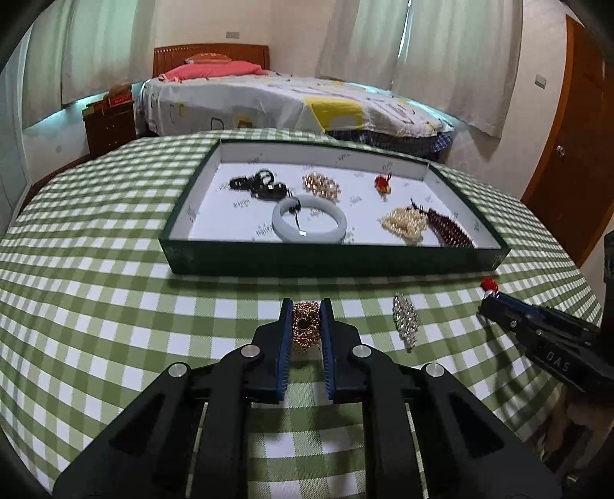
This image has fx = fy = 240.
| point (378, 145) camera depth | 76cm. |
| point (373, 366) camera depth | 7cm. |
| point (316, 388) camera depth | 12cm. |
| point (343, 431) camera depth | 10cm. |
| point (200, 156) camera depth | 32cm. |
